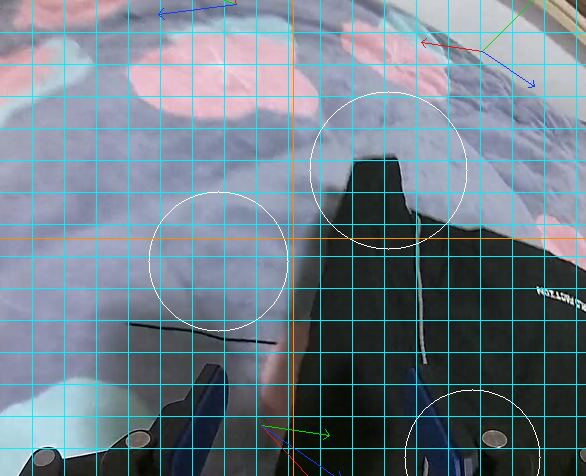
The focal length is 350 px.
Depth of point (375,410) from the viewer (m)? 0.154 meters.
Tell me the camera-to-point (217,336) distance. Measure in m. 0.225 meters.
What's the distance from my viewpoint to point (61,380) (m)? 0.178 meters.
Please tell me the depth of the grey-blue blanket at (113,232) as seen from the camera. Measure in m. 0.243 meters.
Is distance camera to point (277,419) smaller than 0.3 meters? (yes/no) Yes.
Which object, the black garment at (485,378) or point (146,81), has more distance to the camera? Point (146,81).
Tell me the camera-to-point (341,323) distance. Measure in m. 0.179 meters.
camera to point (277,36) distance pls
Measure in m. 0.446 meters.
